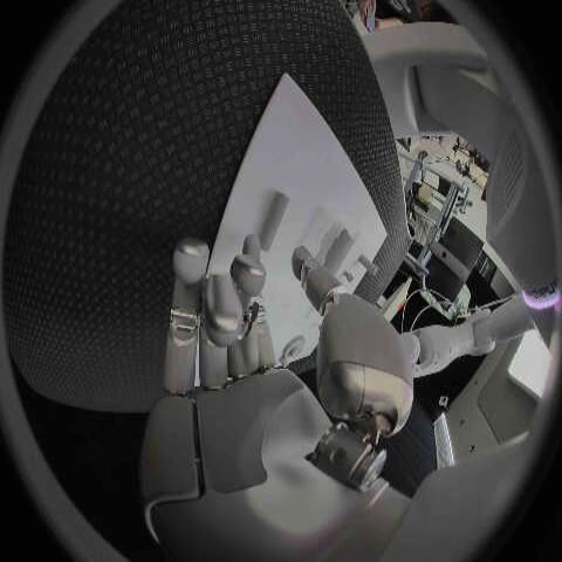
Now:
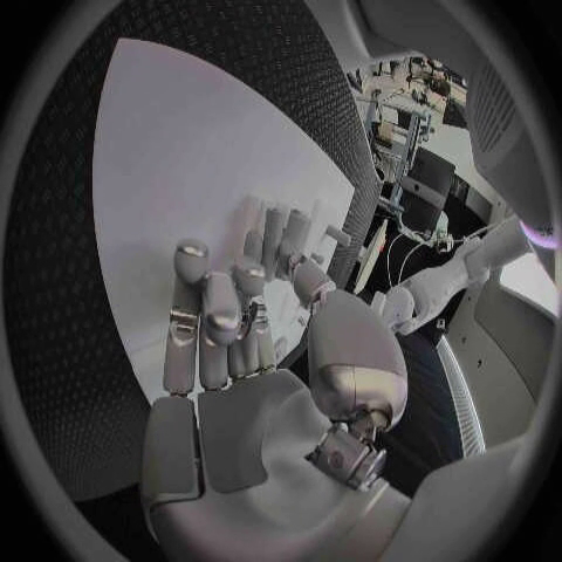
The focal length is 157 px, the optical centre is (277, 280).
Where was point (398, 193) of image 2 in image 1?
[426, 256]
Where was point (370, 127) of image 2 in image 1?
[411, 186]
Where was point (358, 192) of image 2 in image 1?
[389, 237]
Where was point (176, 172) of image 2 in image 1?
[287, 165]
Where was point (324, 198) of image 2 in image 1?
[362, 228]
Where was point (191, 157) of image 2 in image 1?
[297, 161]
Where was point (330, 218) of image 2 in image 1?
[363, 247]
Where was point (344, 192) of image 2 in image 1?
[377, 231]
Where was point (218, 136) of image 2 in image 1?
[313, 157]
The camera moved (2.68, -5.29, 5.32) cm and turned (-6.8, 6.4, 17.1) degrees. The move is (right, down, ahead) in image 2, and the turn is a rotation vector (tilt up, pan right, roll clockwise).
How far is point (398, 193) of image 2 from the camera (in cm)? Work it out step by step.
Same point in image 1: (426, 256)
Lens distortion: too large to triangulate
Depth by eye ≈ 88.8 cm
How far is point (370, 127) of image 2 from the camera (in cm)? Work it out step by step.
Same point in image 1: (411, 186)
Lens distortion: too large to triangulate
Depth by eye ≈ 80.3 cm
